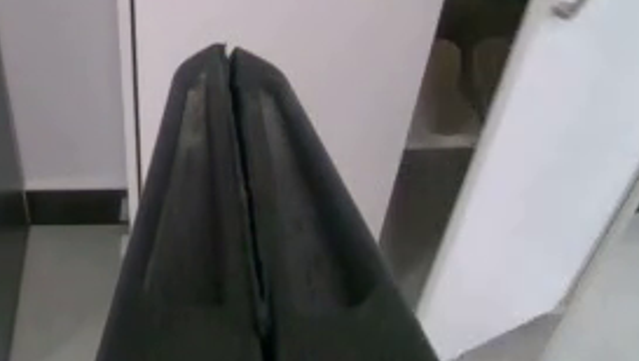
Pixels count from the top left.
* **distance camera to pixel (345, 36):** 62.5 cm
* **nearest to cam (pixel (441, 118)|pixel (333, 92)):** Pixel (333, 92)
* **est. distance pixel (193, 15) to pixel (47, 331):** 59.0 cm
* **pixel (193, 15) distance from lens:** 58.4 cm
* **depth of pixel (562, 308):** 96.7 cm
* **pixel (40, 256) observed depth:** 106.0 cm
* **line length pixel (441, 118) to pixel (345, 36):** 24.5 cm
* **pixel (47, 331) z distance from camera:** 99.3 cm
